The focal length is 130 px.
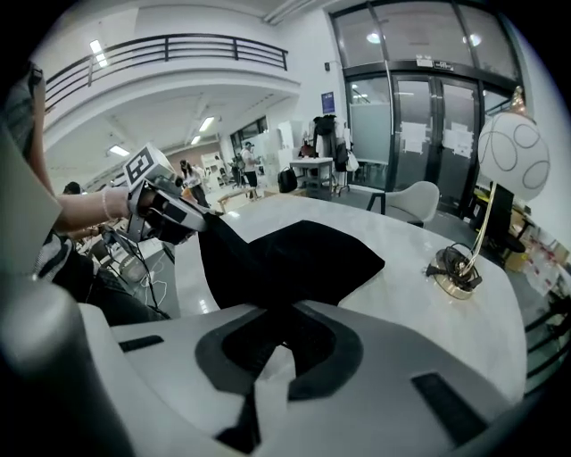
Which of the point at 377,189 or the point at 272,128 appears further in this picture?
the point at 272,128

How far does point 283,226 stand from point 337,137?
2.577 m

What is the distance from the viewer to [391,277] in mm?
247

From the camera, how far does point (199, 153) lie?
4.506 meters

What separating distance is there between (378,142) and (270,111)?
295.8cm

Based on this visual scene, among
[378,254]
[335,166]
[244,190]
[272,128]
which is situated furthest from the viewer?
[272,128]

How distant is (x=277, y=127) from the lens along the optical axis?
3214mm

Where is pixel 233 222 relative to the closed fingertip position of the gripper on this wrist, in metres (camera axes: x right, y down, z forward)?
(-0.219, -0.095, 0.462)

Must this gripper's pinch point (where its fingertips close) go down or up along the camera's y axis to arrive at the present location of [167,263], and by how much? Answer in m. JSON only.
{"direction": "down", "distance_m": 0.394}

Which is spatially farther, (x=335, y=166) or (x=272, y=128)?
(x=272, y=128)

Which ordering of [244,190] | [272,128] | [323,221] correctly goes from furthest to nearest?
[272,128] → [244,190] → [323,221]

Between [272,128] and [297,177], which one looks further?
[272,128]

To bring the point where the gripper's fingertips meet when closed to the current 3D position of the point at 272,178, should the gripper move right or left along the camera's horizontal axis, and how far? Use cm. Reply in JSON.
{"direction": "left", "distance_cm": 36.4}

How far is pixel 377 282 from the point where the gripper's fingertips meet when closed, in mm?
255

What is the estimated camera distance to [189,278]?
1.067ft

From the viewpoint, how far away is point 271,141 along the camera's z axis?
124.39 inches

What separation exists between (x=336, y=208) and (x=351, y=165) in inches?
84.31

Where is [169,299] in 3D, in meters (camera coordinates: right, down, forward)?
(-1.220, 0.713, 1.083)

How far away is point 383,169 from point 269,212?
291.0cm

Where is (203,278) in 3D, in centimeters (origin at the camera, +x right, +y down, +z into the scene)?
(-21.9, 12.3, 32.3)

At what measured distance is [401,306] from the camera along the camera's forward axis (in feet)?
0.625

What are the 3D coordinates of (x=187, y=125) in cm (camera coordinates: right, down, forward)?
(-290.9, -320.9, 287.3)

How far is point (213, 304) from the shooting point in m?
0.255

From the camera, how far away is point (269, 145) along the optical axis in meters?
3.266

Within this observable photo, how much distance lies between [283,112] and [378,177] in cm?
284.6

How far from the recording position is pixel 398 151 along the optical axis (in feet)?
6.067

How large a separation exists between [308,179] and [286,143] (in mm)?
1488
